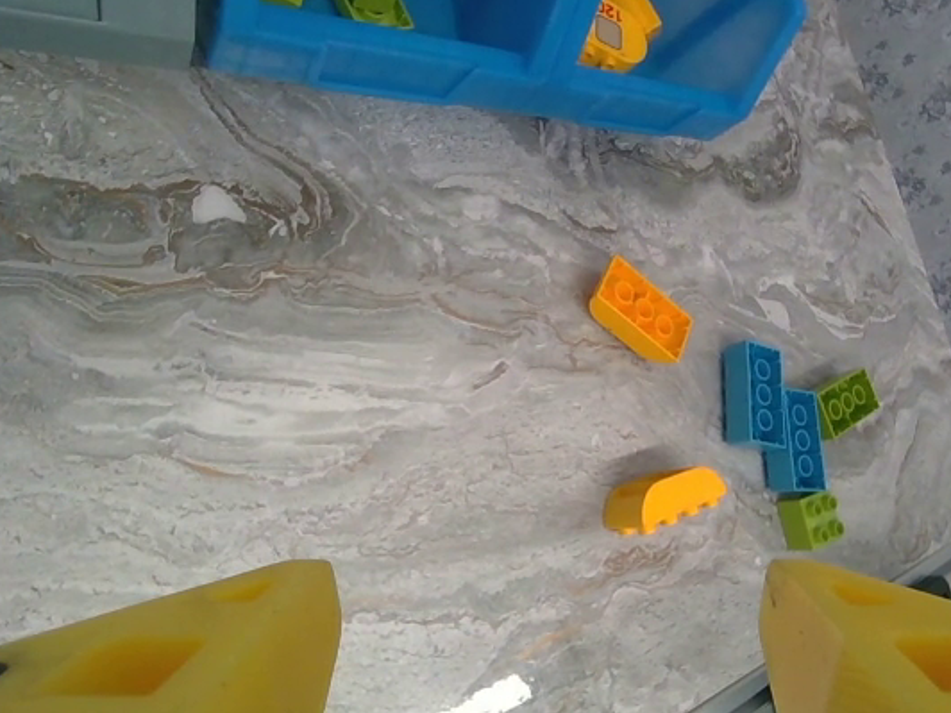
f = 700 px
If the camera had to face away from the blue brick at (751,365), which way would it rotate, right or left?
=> left
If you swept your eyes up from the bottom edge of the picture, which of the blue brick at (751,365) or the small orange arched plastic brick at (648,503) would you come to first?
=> the small orange arched plastic brick
